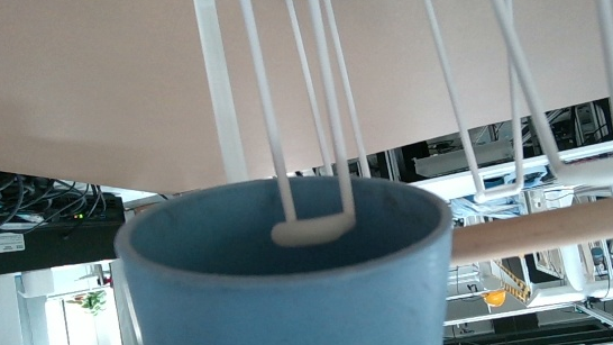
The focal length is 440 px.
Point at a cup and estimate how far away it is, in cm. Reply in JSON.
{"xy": [291, 332], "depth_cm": 8.4}
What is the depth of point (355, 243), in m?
0.147
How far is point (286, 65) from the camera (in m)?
0.386
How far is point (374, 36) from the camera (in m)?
0.361
